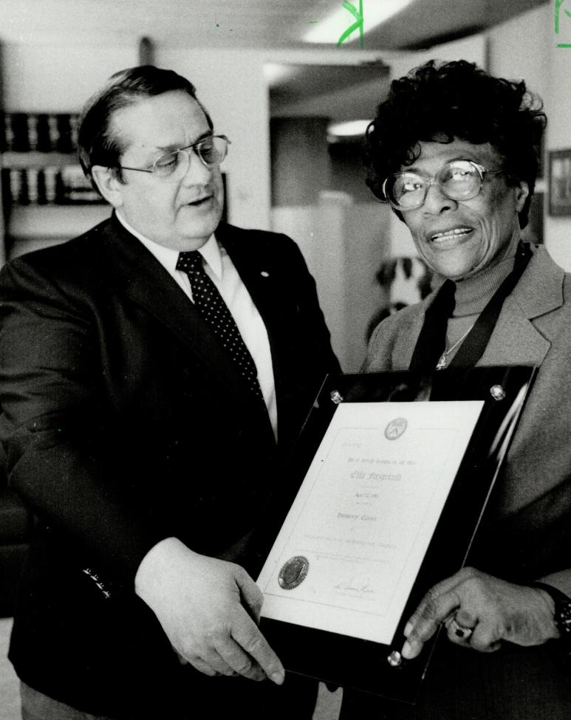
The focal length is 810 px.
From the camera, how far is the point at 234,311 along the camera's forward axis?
154 centimetres

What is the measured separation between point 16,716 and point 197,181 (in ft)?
8.03

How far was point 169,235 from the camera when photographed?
1.48 m

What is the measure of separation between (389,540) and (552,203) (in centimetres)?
188

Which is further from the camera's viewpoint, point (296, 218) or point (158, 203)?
point (296, 218)

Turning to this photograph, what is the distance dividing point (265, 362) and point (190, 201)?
33cm

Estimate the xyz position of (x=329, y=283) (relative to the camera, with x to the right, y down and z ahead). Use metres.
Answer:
(0.25, -0.44, 4.59)

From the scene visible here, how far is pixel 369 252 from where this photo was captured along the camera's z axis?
4.38 meters

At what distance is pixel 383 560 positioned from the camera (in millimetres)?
1051

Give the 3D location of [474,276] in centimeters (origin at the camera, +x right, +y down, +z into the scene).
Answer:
(33, -14, 140)

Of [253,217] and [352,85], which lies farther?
[253,217]

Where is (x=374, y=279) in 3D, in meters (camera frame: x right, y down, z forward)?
(0.47, -0.42, 4.25)

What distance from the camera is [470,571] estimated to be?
1047 mm

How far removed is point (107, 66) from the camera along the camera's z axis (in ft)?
19.9

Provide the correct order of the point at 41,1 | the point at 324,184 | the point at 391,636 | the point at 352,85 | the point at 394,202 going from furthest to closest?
the point at 324,184, the point at 352,85, the point at 41,1, the point at 394,202, the point at 391,636

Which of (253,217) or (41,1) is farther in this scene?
(253,217)

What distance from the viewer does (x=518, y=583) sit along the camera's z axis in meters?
1.17

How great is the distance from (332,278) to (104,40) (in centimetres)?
238

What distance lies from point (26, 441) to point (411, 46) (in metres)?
2.59

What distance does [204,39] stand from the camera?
4.32m

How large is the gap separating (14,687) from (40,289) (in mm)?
2509

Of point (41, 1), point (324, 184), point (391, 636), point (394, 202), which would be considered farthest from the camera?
point (324, 184)

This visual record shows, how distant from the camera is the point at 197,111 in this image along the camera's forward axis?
1.46 meters
